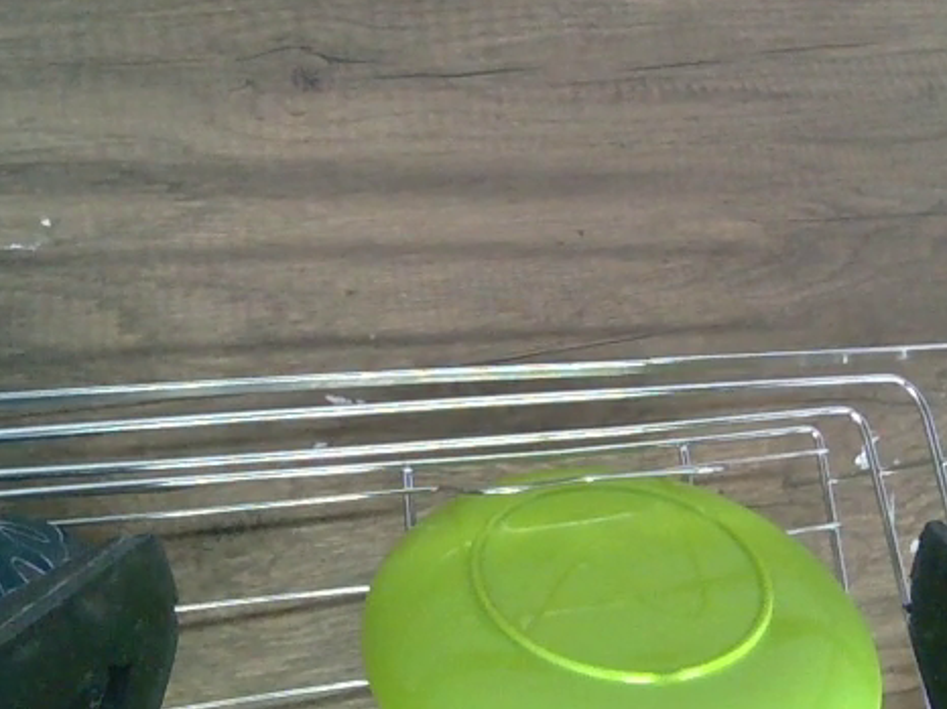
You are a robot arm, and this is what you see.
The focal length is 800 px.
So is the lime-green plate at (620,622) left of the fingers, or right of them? Easy: right.
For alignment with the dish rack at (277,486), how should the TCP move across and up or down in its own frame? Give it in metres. The gripper should go 0.097m left and 0.120m down.
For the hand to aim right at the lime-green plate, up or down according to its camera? Go down to aim at the lime-green plate.
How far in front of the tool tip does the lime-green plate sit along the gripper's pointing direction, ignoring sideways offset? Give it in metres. Roughly 0.085m.
